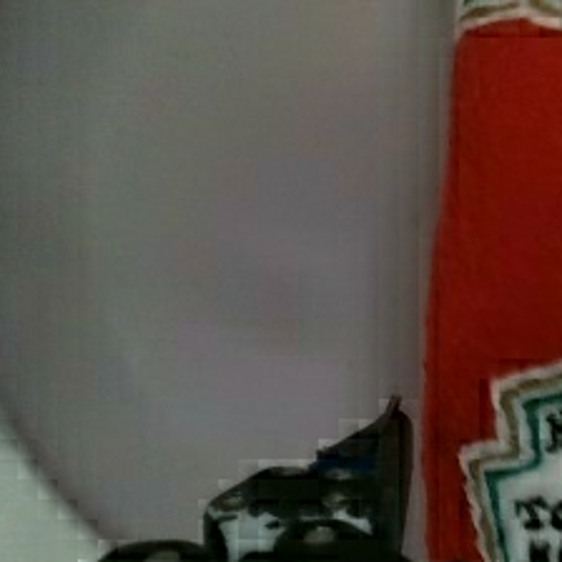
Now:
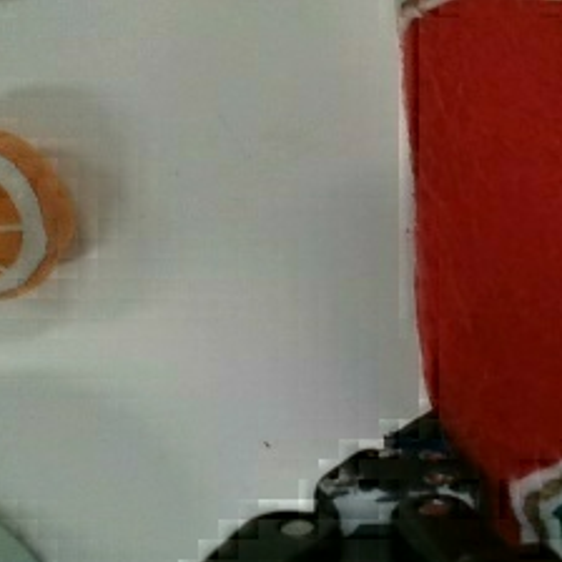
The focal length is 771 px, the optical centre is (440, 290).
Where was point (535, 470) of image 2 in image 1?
moved
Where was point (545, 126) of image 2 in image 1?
moved
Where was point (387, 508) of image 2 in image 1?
on the gripper
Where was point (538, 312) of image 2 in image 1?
moved
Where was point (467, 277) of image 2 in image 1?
moved
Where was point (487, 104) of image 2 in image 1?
moved
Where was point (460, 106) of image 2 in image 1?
moved
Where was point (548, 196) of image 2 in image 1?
moved
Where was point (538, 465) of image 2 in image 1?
moved
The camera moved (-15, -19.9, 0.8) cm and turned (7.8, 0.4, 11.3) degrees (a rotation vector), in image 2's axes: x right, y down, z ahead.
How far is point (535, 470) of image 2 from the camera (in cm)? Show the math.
In image 1: it moved, so can't triangulate
Estimated depth ≈ 12.6 cm
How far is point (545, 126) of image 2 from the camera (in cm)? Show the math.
In image 1: it moved, so can't triangulate
Estimated depth ≈ 14.3 cm
